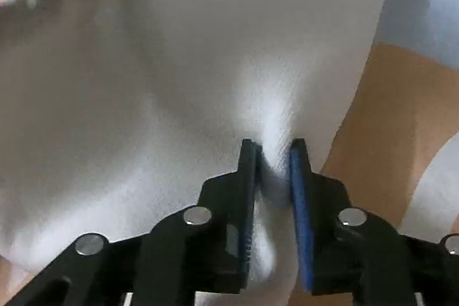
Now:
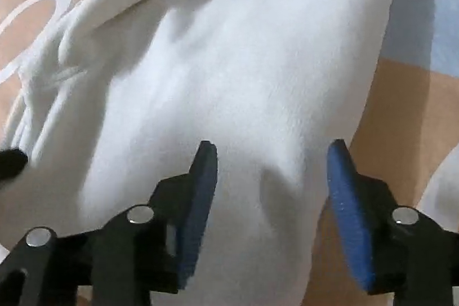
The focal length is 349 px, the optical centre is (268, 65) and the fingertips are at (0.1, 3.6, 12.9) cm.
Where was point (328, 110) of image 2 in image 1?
[315, 90]
